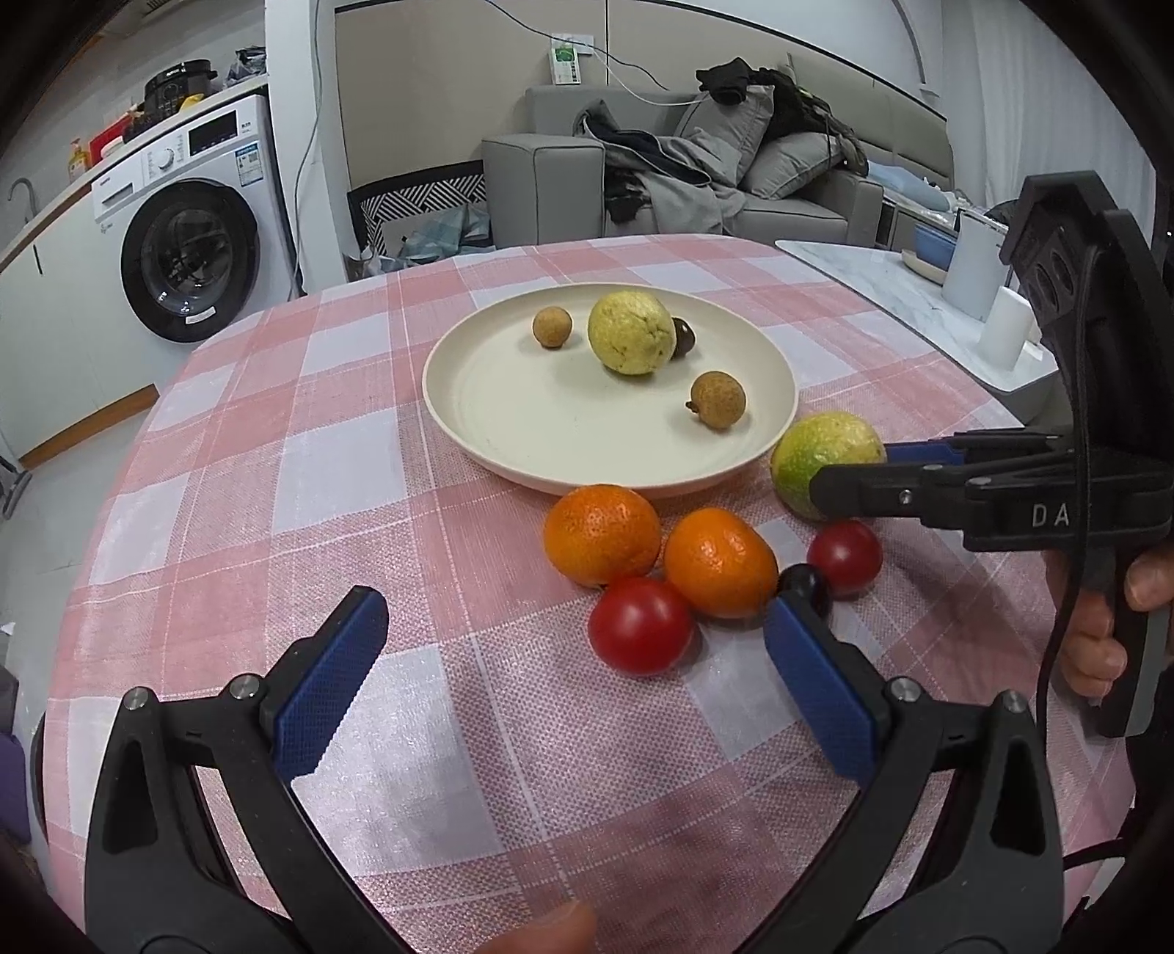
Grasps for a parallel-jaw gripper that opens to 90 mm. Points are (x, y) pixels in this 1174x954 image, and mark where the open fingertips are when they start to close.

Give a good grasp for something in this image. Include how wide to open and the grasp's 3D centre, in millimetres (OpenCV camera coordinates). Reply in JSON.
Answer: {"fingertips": [[688, 396], [743, 443]], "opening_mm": 44, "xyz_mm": [70, -21, 220]}

